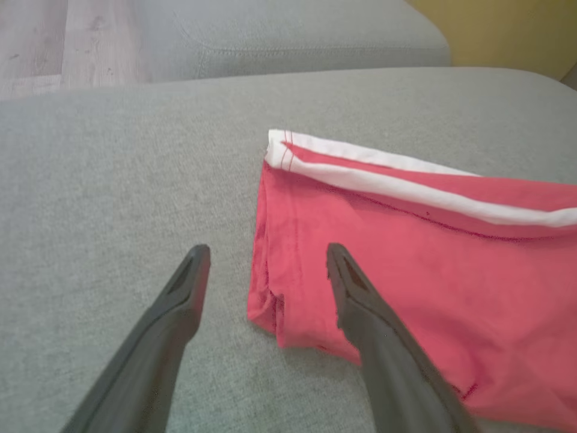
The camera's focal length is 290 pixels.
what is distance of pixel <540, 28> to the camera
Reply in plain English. About 56.6 cm.
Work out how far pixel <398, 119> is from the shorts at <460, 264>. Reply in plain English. Just about 16.0 cm.
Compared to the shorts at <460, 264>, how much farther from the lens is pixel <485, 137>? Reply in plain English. The gap is 11.6 cm.
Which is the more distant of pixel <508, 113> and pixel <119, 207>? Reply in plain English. The more distant is pixel <508, 113>.
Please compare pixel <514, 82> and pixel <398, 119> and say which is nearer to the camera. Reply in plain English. Pixel <398, 119> is closer.
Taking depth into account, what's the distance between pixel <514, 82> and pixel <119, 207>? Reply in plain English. approx 52.6 cm
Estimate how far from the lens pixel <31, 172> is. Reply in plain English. Maybe 17.8 cm.
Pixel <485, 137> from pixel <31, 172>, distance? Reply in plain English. Around 38.3 cm.
